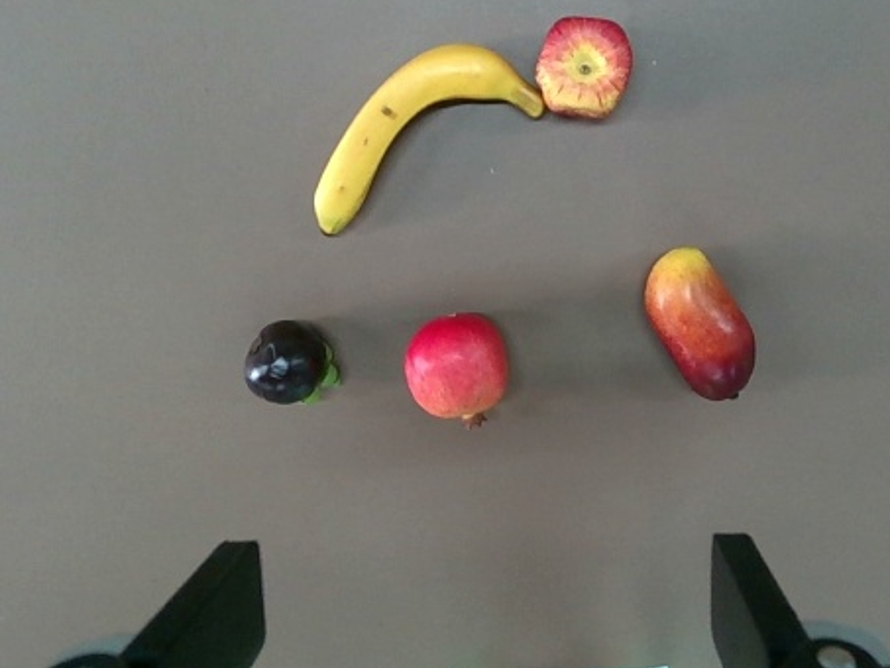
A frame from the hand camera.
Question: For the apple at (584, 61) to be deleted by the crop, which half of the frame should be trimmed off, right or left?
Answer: Right

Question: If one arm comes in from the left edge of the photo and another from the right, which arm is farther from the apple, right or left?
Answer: Left

